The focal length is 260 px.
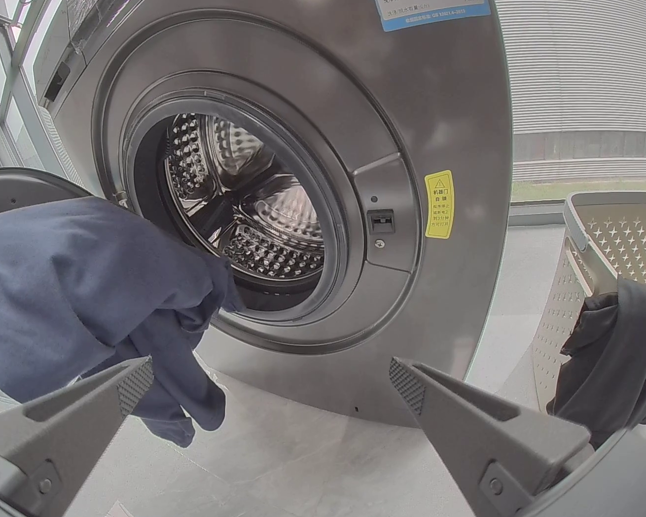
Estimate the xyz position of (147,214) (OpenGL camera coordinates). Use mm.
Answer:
(-264, 63, -322)

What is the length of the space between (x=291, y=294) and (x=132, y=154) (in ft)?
0.97

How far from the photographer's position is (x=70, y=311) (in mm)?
93

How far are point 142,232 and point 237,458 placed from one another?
1.811 feet

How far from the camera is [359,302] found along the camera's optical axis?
0.936ft

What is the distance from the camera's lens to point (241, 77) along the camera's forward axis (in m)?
0.17

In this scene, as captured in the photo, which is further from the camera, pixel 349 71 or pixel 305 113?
pixel 305 113

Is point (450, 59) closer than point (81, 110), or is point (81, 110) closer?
point (450, 59)

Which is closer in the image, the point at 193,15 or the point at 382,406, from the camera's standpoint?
the point at 193,15

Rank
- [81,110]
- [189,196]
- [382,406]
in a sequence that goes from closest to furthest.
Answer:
1. [81,110]
2. [382,406]
3. [189,196]

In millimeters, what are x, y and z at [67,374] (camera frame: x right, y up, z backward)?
(-133, -70, -90)

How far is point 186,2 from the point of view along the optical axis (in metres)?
0.12

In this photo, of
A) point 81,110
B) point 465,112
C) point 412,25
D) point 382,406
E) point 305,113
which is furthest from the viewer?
point 382,406

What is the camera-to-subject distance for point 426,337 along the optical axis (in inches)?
10.98

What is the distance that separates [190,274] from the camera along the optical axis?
7.18 inches

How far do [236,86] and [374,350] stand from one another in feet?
1.06

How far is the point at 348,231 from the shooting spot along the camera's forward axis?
0.766ft

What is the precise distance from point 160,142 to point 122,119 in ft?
0.21

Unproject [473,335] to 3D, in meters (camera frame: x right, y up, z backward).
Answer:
(0.161, -0.082, -0.257)

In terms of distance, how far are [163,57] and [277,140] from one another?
141 millimetres

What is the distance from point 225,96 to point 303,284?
0.906 ft

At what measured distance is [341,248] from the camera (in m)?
0.24

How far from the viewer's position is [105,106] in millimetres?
205
